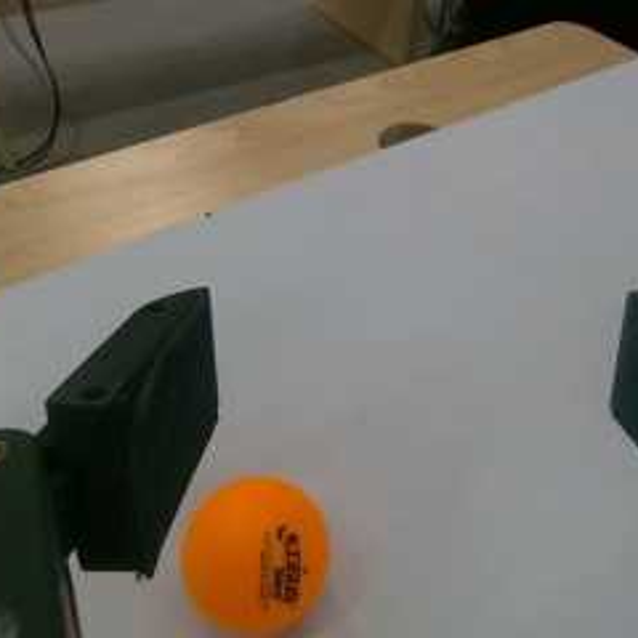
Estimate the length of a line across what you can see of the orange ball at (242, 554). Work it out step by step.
Physical span ≈ 3.8 cm
Opposite edges: (182, 554), (328, 554)
Span in the image = 328 - 182 = 146 px
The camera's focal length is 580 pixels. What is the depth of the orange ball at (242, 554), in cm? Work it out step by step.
Depth = focal length · physical span / span in the image = 580 · 3.8 / 146 = 15.1 cm
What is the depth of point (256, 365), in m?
0.221
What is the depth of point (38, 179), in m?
0.317
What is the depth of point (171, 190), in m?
0.320
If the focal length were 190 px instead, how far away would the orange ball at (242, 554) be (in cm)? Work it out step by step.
Depth = focal length · physical span / span in the image = 190 · 3.8 / 146 = 4.9 cm
